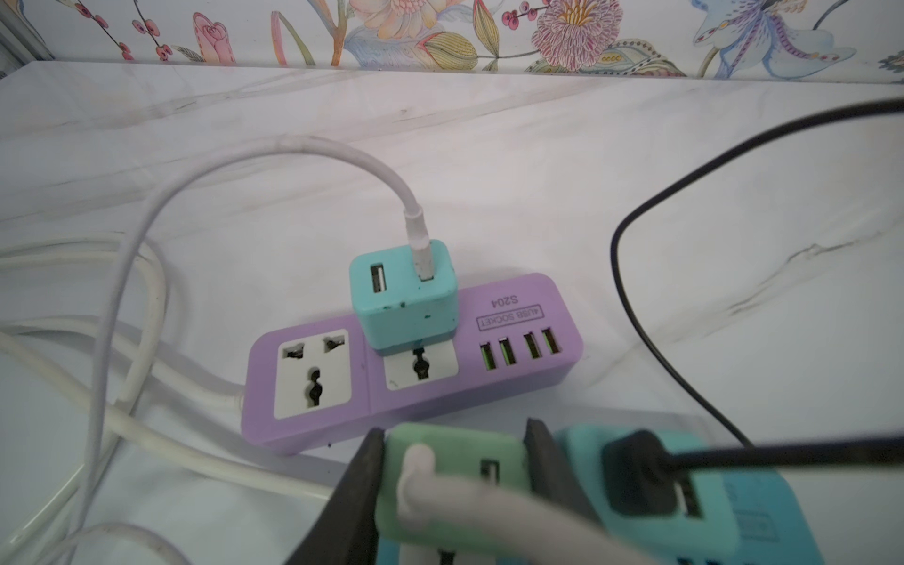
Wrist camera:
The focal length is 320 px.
Q1. Planning a pinch grasp on the teal adapter at x=404, y=293: how wide is it?
a) 1.9 centimetres b) 3.9 centimetres
A1. b

Q2. Compute the depth of the teal adapter at x=404, y=293 in camera coordinates.
a) 74.0 centimetres b) 11.8 centimetres c) 40.2 centimetres d) 21.8 centimetres
A2. b

Q3. What distance separates the teal adapter at x=404, y=293 from the green adapter at x=462, y=447?
a) 3.2 centimetres b) 2.0 centimetres c) 5.3 centimetres
A3. c

